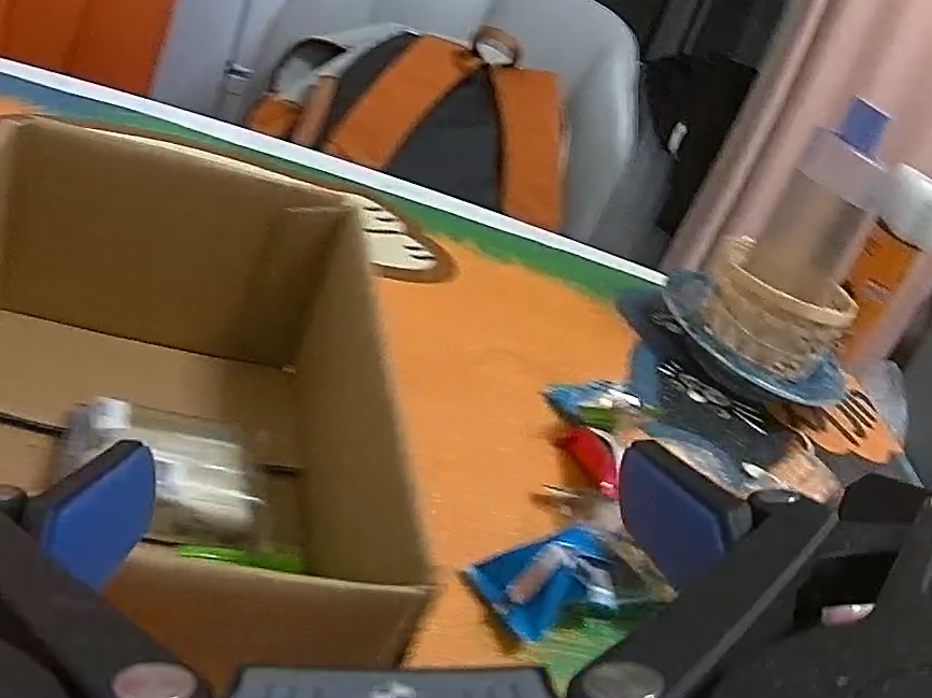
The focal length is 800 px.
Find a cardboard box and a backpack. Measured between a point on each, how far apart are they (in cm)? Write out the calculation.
Cardboard box: at (88, 264), depth ≈ 34.1 cm
Backpack: at (465, 123), depth ≈ 87.8 cm
Gap in the image plane ≈ 26.7 cm
Depth gap = 87.8 - 34.1 = 53.7 cm
Distance = √(gap in the image plane² + depth gap²) = √(26.7² + 53.7²) = 60.0 cm
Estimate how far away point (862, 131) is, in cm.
47.0
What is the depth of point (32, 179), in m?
0.32
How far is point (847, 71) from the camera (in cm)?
157.1
